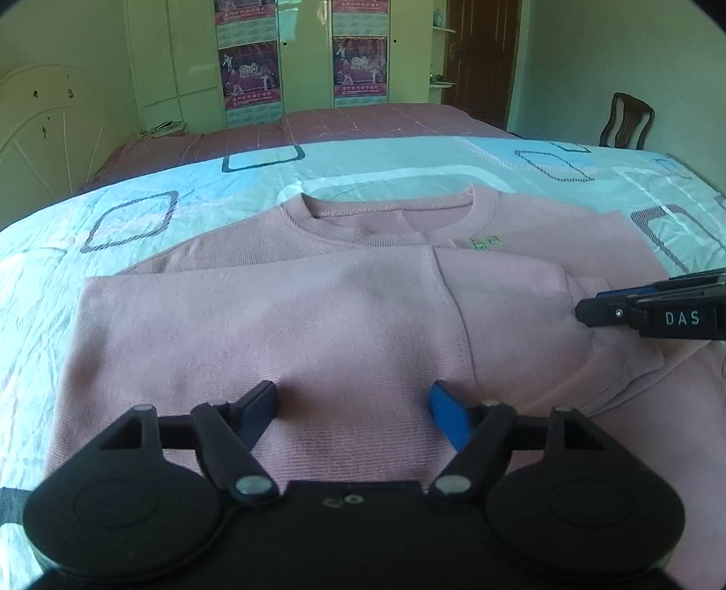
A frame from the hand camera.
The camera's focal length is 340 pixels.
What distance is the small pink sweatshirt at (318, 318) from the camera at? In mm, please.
192 mm

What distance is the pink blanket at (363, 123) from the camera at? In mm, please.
1346 mm

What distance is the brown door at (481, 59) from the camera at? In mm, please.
2367 mm

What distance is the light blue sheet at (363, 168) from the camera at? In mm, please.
363 mm

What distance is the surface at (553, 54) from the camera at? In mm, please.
2009 mm

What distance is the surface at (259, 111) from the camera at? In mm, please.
1956 mm

